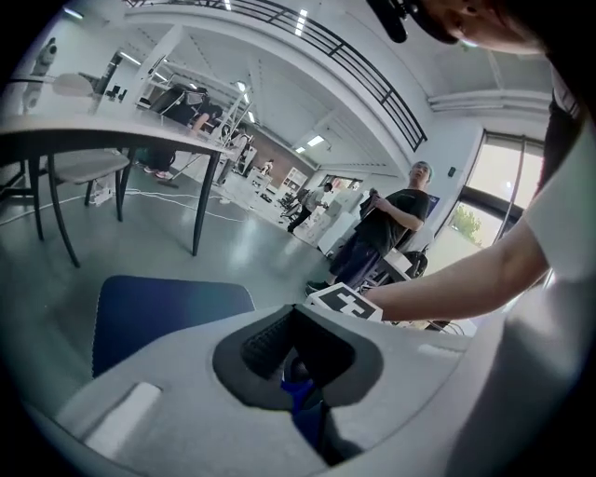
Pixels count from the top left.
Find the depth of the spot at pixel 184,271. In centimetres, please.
The depth is 69.8 cm.
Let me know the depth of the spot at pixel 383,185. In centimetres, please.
The camera is 300.7 cm from the spot at pixel 383,185.
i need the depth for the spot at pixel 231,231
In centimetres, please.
It's roughly 144.9 cm from the lens.
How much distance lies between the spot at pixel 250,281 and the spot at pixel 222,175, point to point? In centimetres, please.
I get 329.9 cm.
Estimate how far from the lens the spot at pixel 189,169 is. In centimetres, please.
Estimated at 214.0 cm.
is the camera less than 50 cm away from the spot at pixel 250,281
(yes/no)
No
